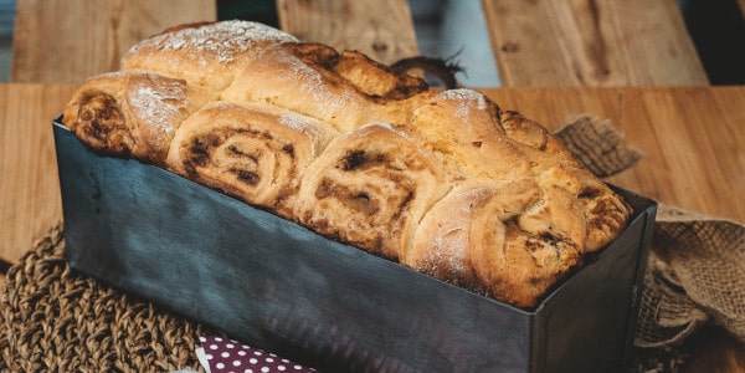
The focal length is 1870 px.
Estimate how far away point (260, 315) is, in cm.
95.7
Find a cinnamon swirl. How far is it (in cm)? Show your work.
Position in the image: (248, 152)
Edge pixels: (170, 147), (317, 156)
Size in pixels = √((317 − 170)² + (156 − 147)²) = 147 px
Actual size ≈ 7.3 cm
Depth = focal length × actual size / size in pixels = 1870 × 7.3 / 147 = 92.9 cm
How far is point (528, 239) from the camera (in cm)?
87.8
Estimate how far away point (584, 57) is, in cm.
138.0
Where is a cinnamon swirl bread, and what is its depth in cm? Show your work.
Position in the image: (356, 156)
Edge pixels: (88, 81), (615, 235)
Size in pixels = √((615 − 88)² + (235 − 81)²) = 549 px
Actual size ≈ 27.0 cm
Depth = focal length × actual size / size in pixels = 1870 × 27.0 / 549 = 92.0 cm
